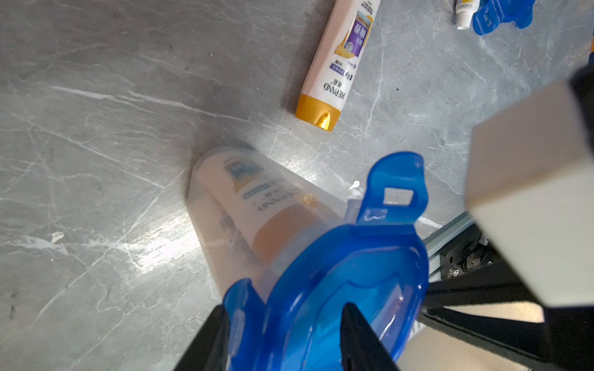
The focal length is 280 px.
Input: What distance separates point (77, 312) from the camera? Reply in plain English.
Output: Looking through the camera, point (77, 312) is about 7.9 in away.
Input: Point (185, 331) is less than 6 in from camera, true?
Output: no
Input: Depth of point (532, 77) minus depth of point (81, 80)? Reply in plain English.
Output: The depth gap between point (81, 80) and the farther point (532, 77) is 8.8 in.
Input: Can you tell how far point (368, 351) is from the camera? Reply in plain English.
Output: The z-distance from the camera to point (368, 351) is 3.0 in.
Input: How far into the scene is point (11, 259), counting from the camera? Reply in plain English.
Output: The depth of point (11, 259) is 6.8 in.
